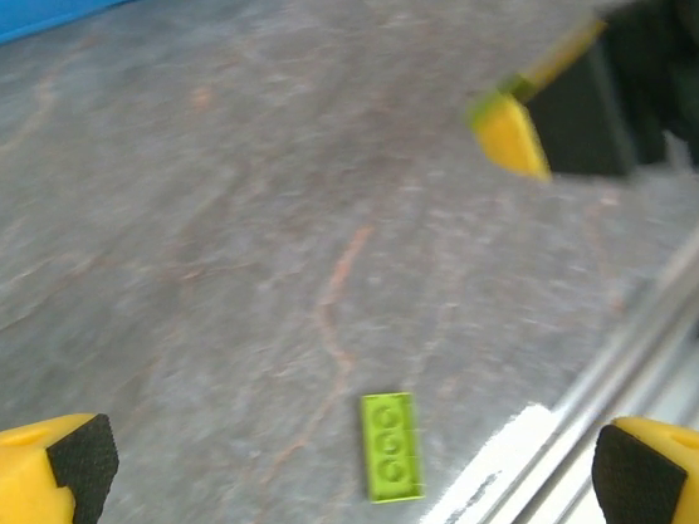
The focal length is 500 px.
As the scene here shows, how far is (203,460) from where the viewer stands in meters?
0.300

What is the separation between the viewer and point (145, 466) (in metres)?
0.292

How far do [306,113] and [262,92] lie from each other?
40 millimetres

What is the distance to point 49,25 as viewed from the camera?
14.18 inches

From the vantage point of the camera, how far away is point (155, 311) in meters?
0.324

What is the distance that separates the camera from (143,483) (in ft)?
0.949

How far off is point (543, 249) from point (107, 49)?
38.6cm

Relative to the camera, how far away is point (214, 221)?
1.163 ft

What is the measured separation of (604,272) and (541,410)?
13.4cm

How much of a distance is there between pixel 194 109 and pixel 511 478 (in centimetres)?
35.5

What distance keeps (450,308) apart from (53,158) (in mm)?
306

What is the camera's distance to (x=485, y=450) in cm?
33.8

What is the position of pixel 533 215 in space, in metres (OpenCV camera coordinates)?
(0.155, -0.039, 0.415)

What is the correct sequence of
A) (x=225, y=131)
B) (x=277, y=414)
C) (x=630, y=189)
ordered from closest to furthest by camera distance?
(x=277, y=414) → (x=225, y=131) → (x=630, y=189)

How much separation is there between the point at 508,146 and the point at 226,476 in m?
0.246

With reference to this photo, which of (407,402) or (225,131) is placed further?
(225,131)

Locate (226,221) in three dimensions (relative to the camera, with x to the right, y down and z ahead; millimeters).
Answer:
(-88, -29, 357)

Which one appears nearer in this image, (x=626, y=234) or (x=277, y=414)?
(x=277, y=414)

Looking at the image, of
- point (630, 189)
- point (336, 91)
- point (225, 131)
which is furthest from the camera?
point (630, 189)

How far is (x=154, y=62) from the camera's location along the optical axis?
0.392m

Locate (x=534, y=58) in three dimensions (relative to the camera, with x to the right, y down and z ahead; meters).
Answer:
(0.183, -0.201, 0.483)

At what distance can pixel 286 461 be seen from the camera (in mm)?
309

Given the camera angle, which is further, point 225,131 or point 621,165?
point 225,131
